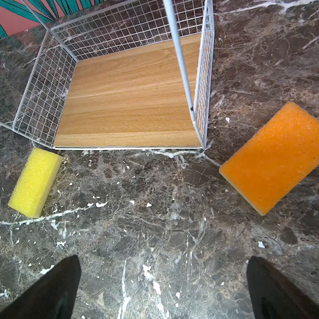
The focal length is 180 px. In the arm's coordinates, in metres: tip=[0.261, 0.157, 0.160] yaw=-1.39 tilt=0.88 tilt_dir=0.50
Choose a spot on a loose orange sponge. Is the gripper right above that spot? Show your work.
Loose orange sponge: at (281, 157)
Spot straight below the gripper: (202, 248)
Error right in the picture ≈ 0.102 m
Error up in the picture ≈ 0.092 m
Picture right, in the arm's axes = (cos(yaw), sin(yaw)) = (cos(-1.39), sin(-1.39)) = (0.180, -0.984)
Picture up, in the arm's axes = (-sin(yaw), cos(yaw)) = (0.984, 0.180)
Move = error right × picture right + error up × picture up = 0.102 × (0.180, -0.984) + 0.092 × (0.984, 0.180) = (0.109, -0.084) m
Target = tip + move = (0.261, 0.157) + (0.109, -0.084) = (0.370, 0.073) m
Length of the move = √(0.109² + (-0.084)²) = 0.138 m
Lined up (within 0.02 m)? 0.138 ≥ 0.02, so no
